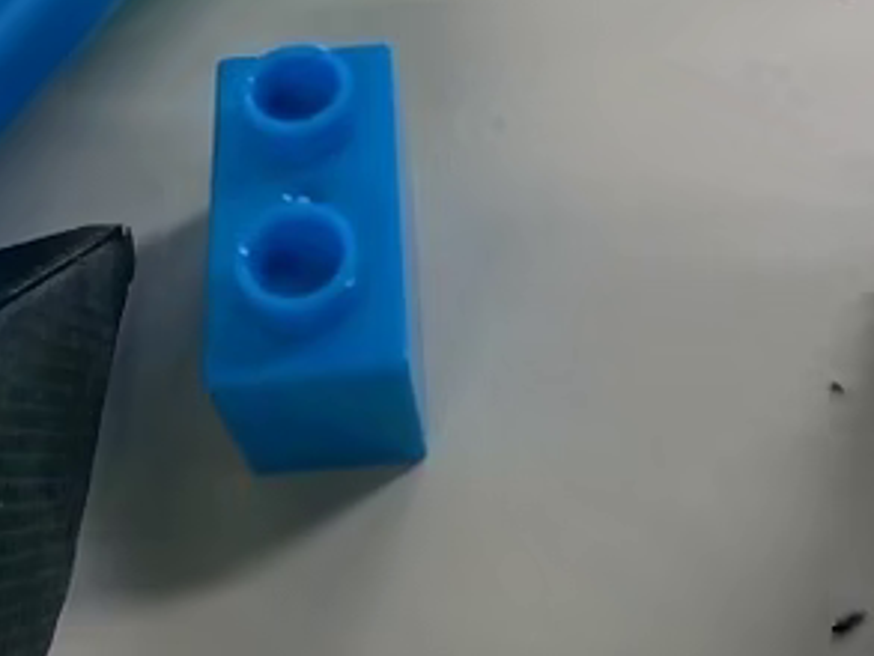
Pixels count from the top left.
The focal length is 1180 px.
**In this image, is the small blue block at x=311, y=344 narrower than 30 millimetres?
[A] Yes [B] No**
[A]

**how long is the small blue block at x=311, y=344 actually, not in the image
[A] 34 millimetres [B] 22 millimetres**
[A]

